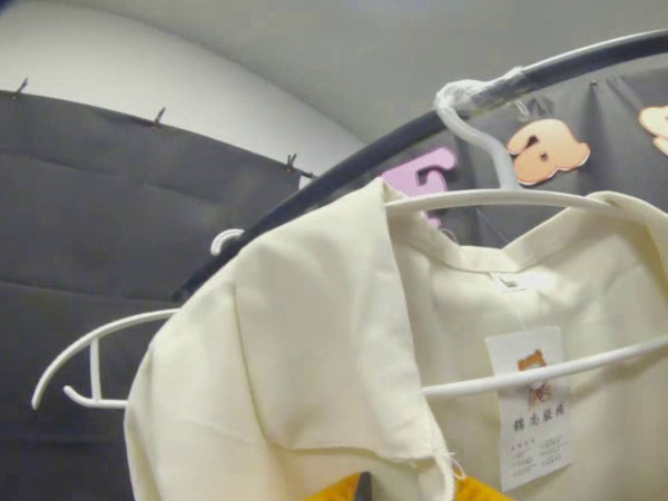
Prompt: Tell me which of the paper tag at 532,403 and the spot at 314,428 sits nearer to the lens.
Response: The spot at 314,428

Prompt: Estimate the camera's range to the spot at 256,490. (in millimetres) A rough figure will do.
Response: 96 mm

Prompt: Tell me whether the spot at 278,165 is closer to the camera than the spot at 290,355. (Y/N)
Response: N

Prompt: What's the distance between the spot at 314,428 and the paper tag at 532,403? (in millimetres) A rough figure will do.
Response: 109 mm

